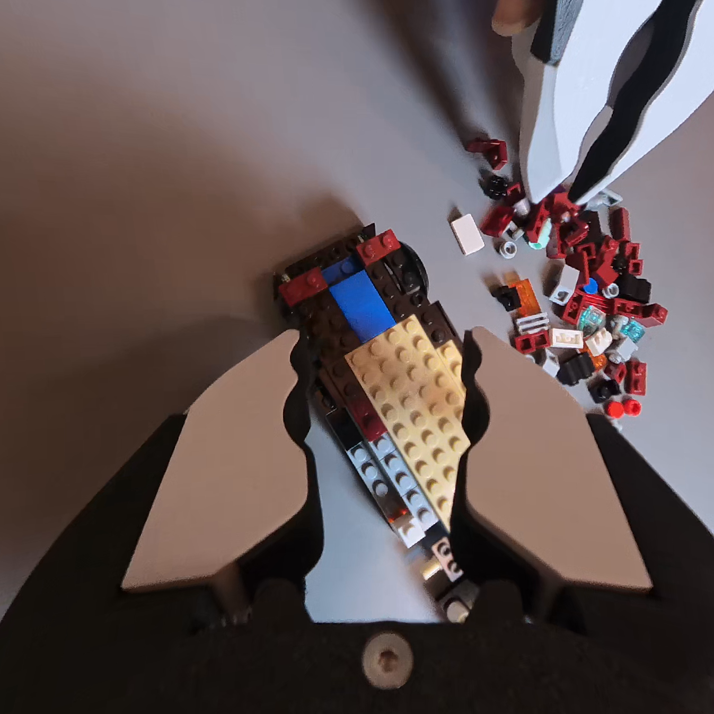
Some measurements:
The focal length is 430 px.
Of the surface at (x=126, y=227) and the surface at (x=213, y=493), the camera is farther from the surface at (x=126, y=227).
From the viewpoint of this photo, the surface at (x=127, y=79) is 17.3 cm away.
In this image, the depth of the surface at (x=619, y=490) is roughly 7.1 cm.
